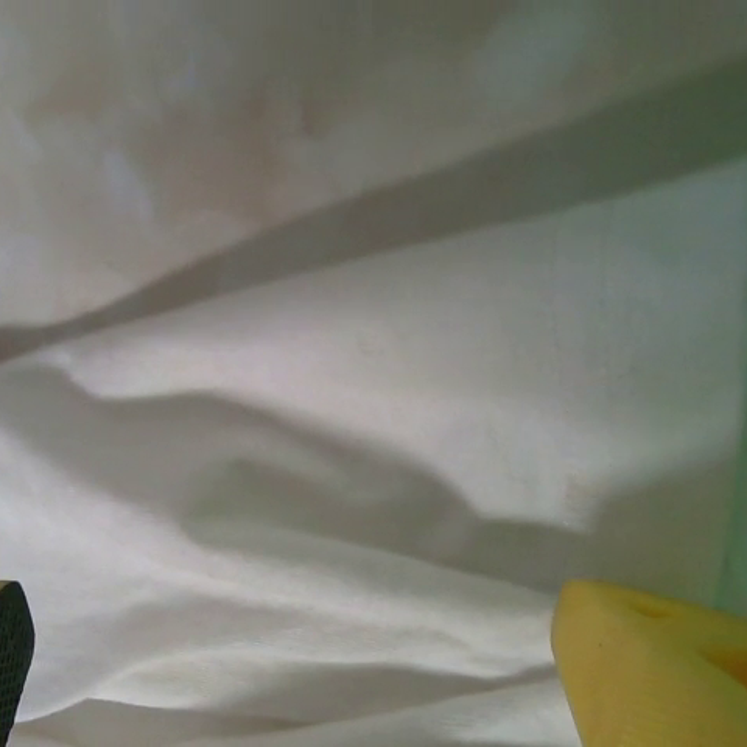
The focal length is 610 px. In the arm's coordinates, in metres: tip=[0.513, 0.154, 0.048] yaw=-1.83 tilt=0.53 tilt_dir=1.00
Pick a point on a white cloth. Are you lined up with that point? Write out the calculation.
White cloth: pixel (293, 509)
Going straight down, the gripper lands at: (371, 517)
Error right in the picture ≈ -0.018 m
Error up in the picture ≈ -0.003 m
Picture right, in the arm's axes = (cos(yaw), sin(yaw)) = (cos(-1.83), sin(-1.83)) = (-0.256, -0.967)
Picture up, in the arm's axes = (-sin(yaw), cos(yaw)) = (0.967, -0.256)
Move = error right × picture right + error up × picture up = -0.018 × (-0.256, -0.967) + (-0.003) × (0.967, -0.256) = (0.002, 0.018) m
Goal = tip + move = (0.513, 0.154) + (0.002, 0.018) = (0.515, 0.172) m
Distance to move = √(0.002² + 0.018²) = 0.018 m
Lined up (within 0.02 m)? 0.018 < 0.02, so yes
